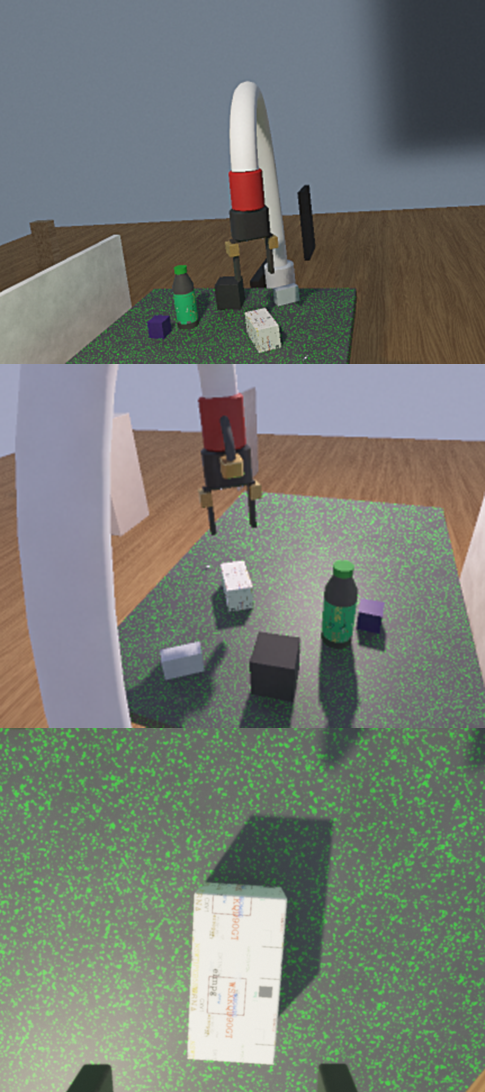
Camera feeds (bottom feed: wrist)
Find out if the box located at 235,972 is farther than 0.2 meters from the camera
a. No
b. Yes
b
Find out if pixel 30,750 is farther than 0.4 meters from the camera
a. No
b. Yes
a
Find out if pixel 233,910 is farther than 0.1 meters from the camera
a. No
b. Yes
b
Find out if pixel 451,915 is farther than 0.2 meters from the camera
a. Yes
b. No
a
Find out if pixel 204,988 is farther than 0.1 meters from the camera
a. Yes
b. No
a
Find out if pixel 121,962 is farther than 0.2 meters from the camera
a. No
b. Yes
b
